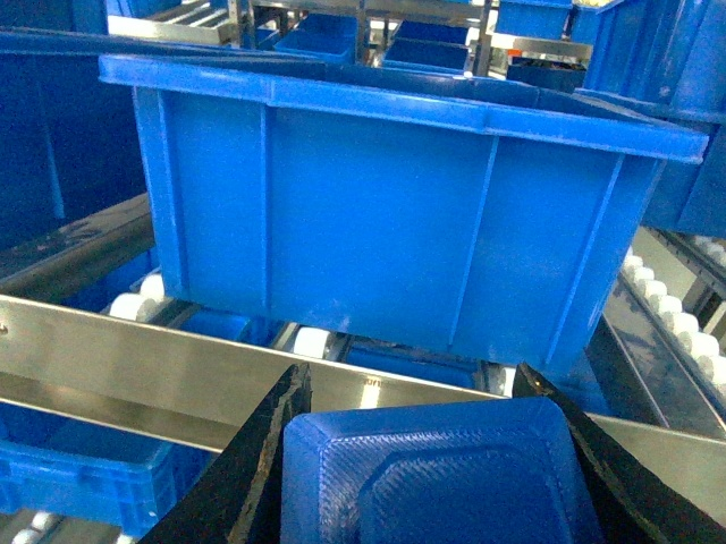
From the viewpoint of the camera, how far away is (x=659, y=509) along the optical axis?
62mm

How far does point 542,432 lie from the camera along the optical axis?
0.237ft

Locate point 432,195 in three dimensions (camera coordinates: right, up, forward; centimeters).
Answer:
(3.4, 5.1, 26.7)

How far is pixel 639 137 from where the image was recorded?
23.4 centimetres

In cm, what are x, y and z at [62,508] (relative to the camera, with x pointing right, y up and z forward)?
(-46.2, -33.5, 68.0)

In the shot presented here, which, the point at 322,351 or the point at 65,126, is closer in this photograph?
the point at 322,351

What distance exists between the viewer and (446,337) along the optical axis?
0.317 meters

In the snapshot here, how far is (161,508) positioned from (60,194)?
1.678ft

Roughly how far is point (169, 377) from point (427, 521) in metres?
0.275

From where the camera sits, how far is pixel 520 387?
0.098 meters

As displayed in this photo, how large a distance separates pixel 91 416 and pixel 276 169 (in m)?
0.220

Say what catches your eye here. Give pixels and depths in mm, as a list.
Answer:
- big blue crate (386, 217): 279 mm

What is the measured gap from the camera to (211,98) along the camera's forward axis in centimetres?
26.6

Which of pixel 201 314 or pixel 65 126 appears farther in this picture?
pixel 65 126

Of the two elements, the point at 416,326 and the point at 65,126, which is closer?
the point at 416,326

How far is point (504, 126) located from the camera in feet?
0.783

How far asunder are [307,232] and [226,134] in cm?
7.6

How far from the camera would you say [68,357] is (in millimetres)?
302
